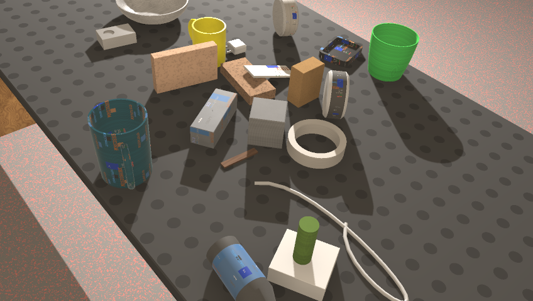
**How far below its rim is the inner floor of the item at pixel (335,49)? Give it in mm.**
8 mm

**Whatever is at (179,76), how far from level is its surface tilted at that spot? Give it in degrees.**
90 degrees

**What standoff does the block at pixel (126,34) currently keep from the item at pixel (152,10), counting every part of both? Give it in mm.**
16 mm

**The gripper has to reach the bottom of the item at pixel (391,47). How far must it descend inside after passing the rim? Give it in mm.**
81 mm

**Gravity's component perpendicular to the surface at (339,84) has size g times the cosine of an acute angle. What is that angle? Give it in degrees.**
30 degrees

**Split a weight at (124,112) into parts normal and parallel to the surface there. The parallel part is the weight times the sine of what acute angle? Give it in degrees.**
89 degrees

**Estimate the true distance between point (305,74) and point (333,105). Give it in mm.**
77 mm

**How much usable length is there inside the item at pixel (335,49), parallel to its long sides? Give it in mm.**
75 mm

